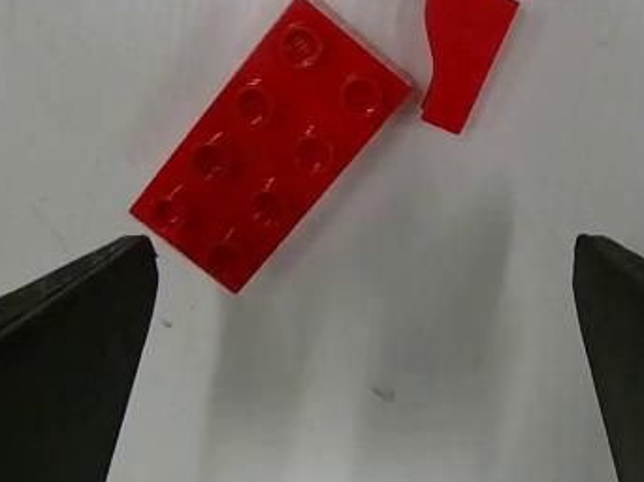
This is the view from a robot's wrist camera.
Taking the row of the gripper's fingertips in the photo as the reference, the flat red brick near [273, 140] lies above it.
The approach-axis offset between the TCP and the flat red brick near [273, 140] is 25 millimeters.
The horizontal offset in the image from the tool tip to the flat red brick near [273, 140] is 19 millimeters to the left.
